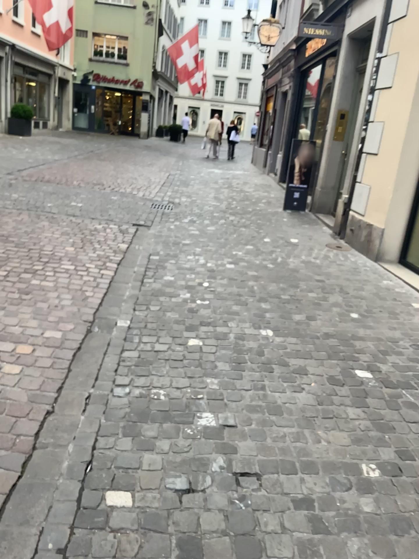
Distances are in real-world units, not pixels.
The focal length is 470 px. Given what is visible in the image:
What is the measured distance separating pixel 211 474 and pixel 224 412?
45 centimetres

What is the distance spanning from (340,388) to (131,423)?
1.22m

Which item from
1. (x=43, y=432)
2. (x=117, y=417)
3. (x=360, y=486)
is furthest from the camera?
(x=117, y=417)

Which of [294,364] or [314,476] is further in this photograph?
[294,364]

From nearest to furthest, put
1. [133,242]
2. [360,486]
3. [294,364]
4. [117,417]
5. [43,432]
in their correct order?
[360,486], [43,432], [117,417], [294,364], [133,242]

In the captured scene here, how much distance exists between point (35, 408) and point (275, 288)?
253 centimetres

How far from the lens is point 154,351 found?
2.92 m

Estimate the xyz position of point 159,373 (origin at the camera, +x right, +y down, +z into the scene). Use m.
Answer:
(-0.28, 0.57, 2.67)

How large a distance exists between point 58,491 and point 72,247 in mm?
3124

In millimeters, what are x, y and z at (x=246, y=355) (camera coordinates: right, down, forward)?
(240, 523, 2971)

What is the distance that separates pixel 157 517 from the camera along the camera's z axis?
5.53 feet

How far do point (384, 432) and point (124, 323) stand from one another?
1790 millimetres

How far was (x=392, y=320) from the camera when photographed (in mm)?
3799

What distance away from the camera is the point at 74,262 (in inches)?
167

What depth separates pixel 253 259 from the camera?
193 inches

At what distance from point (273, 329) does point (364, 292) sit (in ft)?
4.99

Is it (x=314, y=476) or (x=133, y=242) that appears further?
(x=133, y=242)

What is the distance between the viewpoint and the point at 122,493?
178 cm

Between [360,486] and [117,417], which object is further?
[117,417]

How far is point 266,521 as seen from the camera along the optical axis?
1.70m

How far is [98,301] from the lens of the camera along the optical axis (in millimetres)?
3547

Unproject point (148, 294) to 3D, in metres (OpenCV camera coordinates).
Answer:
(-0.49, 0.17, 3.79)

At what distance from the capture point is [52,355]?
8.90ft
